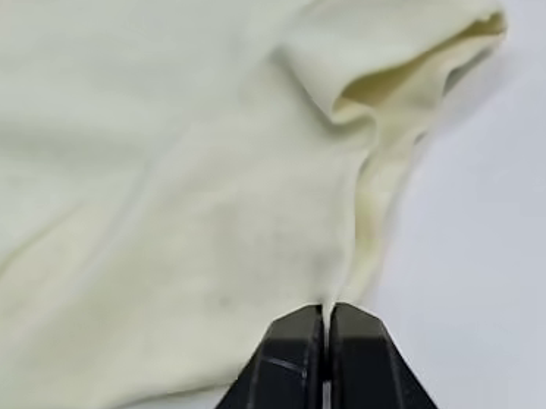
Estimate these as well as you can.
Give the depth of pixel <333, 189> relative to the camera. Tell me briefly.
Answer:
Approximately 125 mm.
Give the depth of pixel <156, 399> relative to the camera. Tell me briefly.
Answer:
110 mm, roughly.
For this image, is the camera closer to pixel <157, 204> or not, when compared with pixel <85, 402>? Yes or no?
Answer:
No
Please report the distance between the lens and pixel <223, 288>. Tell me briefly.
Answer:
Estimated at 118 mm.
